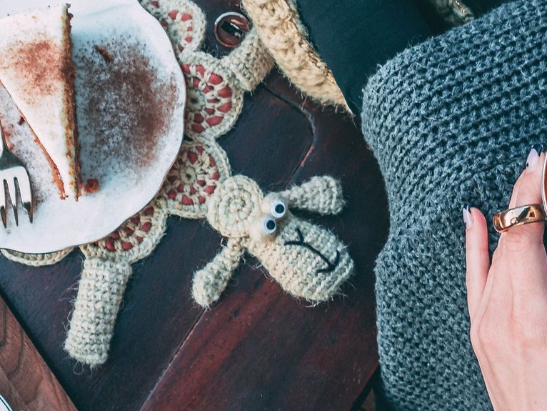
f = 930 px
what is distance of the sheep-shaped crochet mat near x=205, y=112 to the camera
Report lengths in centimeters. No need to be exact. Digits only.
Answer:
59
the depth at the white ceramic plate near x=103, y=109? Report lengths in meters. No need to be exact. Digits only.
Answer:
0.57
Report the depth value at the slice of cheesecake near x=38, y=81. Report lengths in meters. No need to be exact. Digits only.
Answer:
0.55
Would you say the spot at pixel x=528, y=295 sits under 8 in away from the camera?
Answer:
No.
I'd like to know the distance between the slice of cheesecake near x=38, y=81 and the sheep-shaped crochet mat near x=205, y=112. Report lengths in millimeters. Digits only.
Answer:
105
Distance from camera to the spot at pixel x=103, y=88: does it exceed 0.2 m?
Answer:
Yes.
